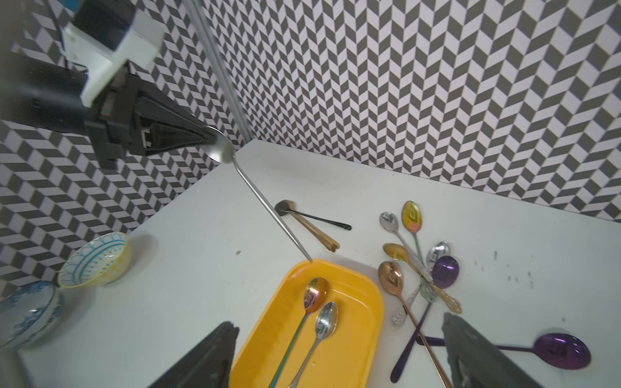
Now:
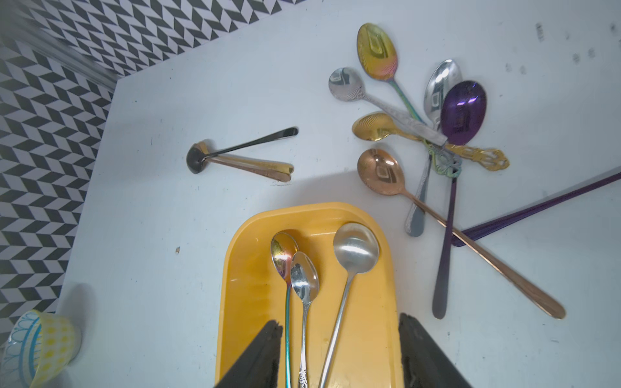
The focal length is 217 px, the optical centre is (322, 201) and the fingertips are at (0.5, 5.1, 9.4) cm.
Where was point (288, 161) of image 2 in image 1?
[338, 241]
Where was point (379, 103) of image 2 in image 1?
[403, 241]
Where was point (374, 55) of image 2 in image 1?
[409, 217]
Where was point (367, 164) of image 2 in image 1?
[385, 268]
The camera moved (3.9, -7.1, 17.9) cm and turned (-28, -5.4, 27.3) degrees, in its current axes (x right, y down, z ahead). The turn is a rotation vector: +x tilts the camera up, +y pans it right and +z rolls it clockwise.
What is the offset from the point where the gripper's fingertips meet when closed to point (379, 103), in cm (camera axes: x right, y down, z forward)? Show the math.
Match in image 1: (403, 241)
Lens distortion: small, but non-square pixels can throw off triangulation
Depth by eye ≈ 24.7 cm
Right of the camera ≈ 6.5 cm
Down from the camera ≈ -10.4 cm
From the fingertips = (right, down, depth) - fingertips = (6.5, -10.4, 24.7) - (0.5, 5.1, 9.4) = (6.0, -15.5, 15.3) cm
If I closed now, would that point be between the fingertips? no
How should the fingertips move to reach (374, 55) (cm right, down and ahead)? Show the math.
Match in image 1: (409, 217)
Lens distortion: small, but non-square pixels can throw off triangulation
Depth by eye ≈ 25.3 cm
Right of the camera ≈ 6.0 cm
Down from the camera ≈ -15.9 cm
From the fingertips = (right, down, depth) - fingertips = (6.0, -15.9, 25.3) - (0.5, 5.1, 9.4) = (5.5, -21.0, 15.9) cm
If I closed now, would that point be between the fingertips? no
